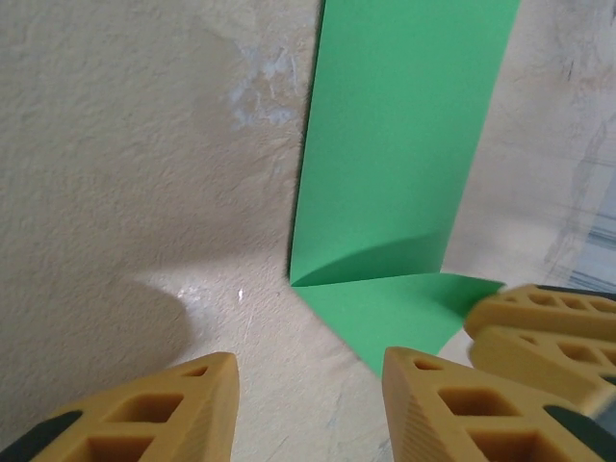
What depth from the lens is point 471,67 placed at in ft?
0.49

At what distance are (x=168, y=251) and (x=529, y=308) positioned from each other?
13.7 cm

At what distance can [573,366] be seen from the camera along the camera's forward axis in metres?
0.11

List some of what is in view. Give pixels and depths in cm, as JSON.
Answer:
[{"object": "paper", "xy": [395, 144], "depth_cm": 13.0}]

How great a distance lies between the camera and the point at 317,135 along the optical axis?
0.10 m

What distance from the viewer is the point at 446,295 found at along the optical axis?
166mm

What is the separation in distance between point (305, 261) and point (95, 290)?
6.0 centimetres

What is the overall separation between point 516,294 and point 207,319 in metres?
0.13

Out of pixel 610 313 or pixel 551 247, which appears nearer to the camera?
pixel 610 313

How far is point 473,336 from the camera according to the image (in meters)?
0.15

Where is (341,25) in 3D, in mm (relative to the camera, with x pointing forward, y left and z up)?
(97, -10, 53)

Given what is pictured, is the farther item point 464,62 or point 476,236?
point 476,236

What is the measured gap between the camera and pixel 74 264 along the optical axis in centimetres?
7.2

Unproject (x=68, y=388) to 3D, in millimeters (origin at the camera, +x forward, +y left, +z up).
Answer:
(79, 50, -34)

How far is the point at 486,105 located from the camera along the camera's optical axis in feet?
0.56

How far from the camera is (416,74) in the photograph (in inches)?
4.96

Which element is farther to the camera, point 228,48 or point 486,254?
point 486,254

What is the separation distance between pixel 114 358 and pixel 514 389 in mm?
83
